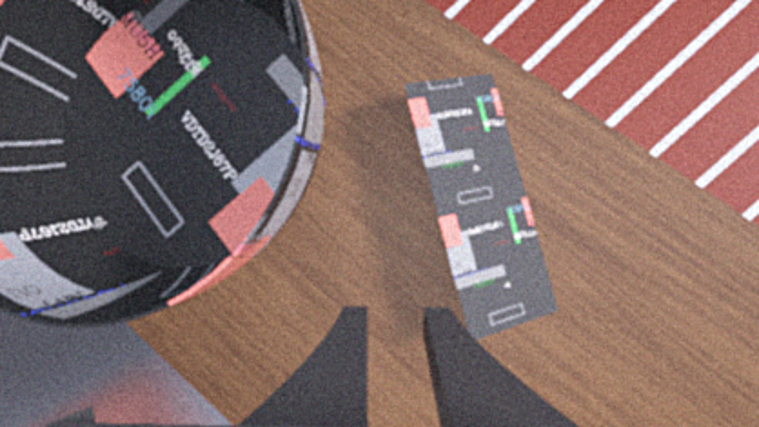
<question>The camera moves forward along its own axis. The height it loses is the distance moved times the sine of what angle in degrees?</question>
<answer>83°</answer>
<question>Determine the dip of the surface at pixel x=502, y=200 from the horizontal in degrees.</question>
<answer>30°</answer>
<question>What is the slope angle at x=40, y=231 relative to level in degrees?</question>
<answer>77°</answer>
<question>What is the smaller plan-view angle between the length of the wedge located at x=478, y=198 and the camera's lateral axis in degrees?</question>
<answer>76°</answer>
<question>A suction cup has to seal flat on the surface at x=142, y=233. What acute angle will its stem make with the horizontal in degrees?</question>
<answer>90°</answer>
